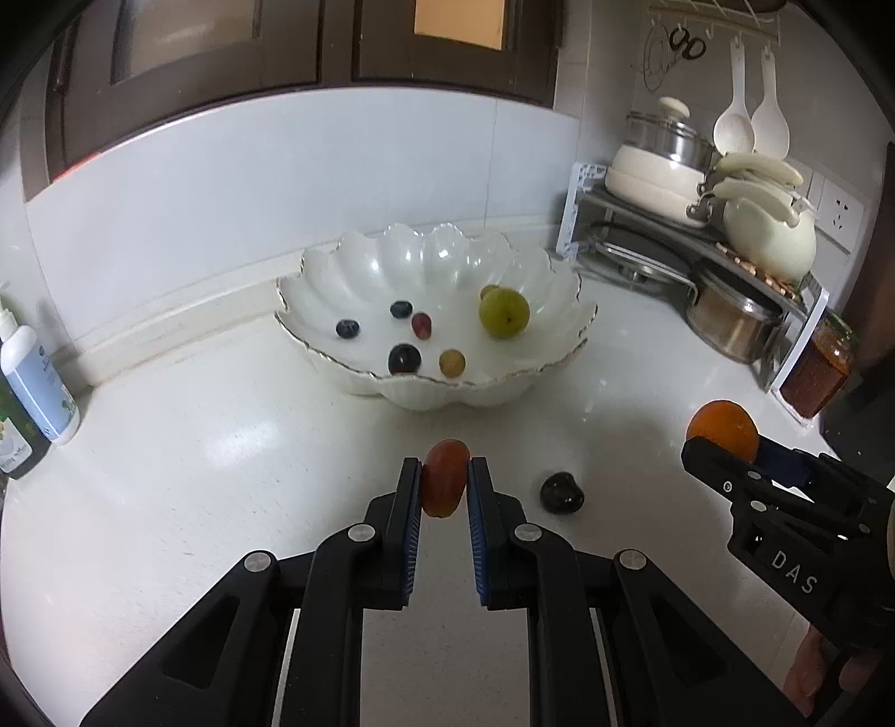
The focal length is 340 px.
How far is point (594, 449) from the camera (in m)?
0.247
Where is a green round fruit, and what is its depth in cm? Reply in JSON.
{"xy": [504, 311], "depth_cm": 30.7}
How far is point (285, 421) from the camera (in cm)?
25.1
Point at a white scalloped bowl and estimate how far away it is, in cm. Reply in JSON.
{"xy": [439, 271], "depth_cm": 39.7}
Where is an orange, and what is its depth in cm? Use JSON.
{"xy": [722, 423], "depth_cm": 12.7}
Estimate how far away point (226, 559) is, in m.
0.163
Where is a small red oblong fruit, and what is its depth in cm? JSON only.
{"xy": [442, 485], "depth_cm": 11.1}
